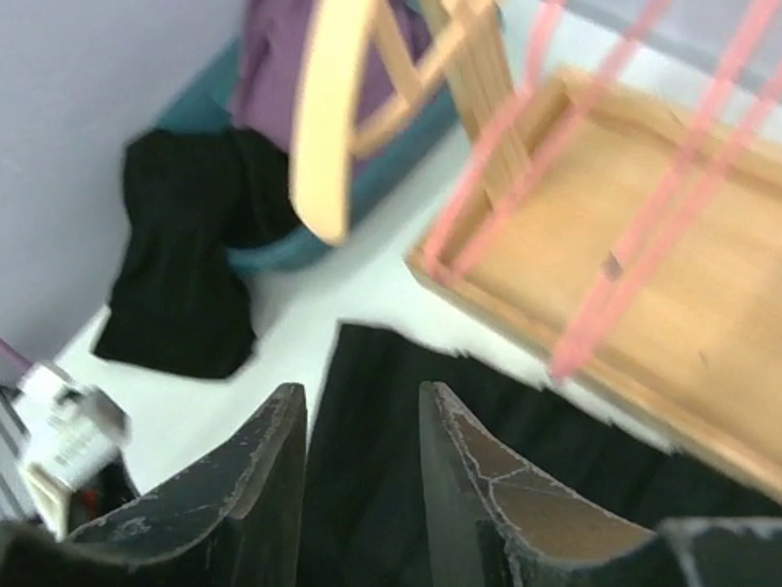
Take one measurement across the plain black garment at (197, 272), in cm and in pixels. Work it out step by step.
Actual size ≈ 24.2 cm
Edges: (180, 375), (221, 133)
Size in the image = sqrt((221 - 180)^2 + (375 - 133)^2) = 245 px
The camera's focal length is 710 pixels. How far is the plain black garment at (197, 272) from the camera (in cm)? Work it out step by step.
Depth = focal length * actual size / size in the image = 710 * 24.2 / 245 = 70.1 cm
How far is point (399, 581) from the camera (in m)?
0.55
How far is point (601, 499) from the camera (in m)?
0.52
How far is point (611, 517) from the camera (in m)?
0.08
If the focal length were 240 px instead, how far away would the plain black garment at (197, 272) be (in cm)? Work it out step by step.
Depth = focal length * actual size / size in the image = 240 * 24.2 / 245 = 23.7 cm
